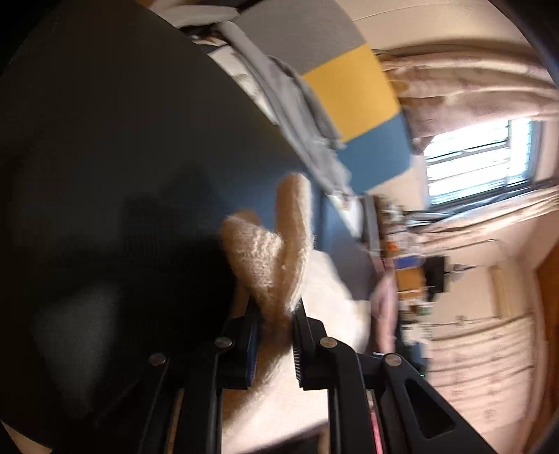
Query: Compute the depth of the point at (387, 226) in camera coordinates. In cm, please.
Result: About 151.1 cm
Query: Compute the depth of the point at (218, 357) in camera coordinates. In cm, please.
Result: About 6.9 cm
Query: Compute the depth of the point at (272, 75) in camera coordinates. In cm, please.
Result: About 53.9 cm
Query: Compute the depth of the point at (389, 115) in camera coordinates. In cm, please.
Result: About 78.9 cm
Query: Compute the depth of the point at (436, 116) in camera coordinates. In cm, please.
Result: About 70.7 cm
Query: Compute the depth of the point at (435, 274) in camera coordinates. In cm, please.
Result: About 223.8 cm
